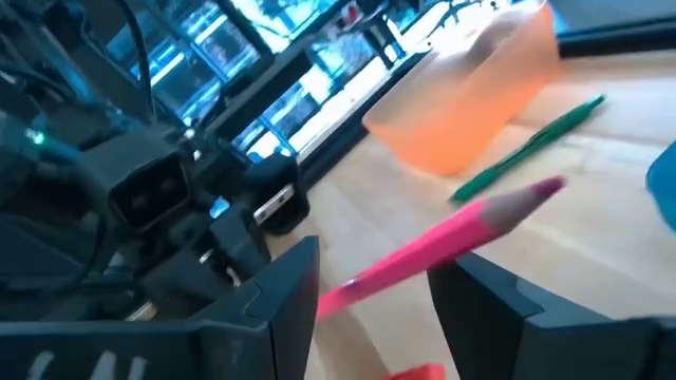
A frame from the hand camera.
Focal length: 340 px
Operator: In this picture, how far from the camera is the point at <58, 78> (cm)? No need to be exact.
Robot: 30 cm
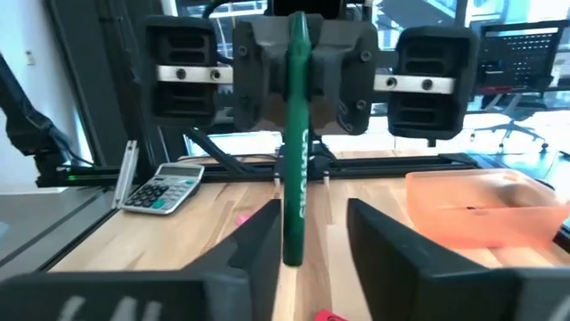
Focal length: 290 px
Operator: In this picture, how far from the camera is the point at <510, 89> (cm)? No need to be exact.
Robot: 195 cm
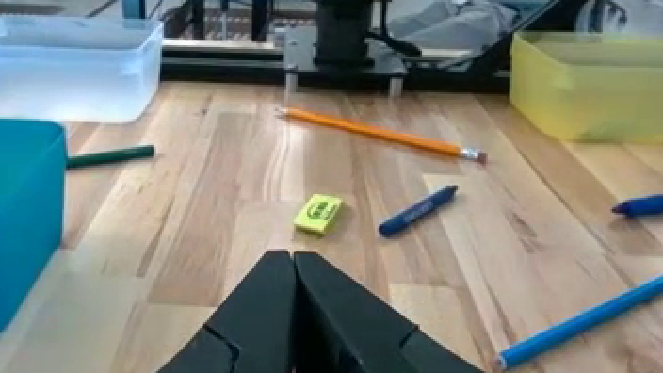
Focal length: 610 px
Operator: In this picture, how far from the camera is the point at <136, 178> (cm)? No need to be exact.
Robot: 43 cm
